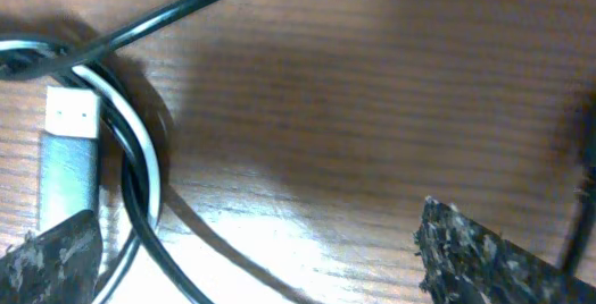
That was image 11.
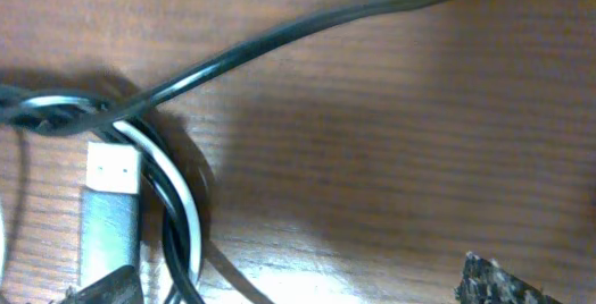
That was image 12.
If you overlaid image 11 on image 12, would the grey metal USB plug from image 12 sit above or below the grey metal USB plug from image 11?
Below
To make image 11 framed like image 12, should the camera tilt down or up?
Up
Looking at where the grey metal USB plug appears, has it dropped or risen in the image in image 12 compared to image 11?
Dropped
